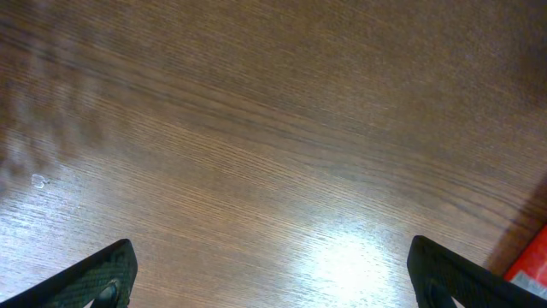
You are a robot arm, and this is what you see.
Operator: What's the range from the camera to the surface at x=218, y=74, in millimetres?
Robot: 202
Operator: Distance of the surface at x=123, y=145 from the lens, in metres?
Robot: 0.216
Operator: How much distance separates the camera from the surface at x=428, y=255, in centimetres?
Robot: 8.4
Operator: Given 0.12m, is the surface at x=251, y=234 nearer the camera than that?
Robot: Nope
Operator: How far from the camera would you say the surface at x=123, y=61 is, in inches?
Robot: 7.7
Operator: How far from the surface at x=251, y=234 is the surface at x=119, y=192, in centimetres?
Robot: 11.6
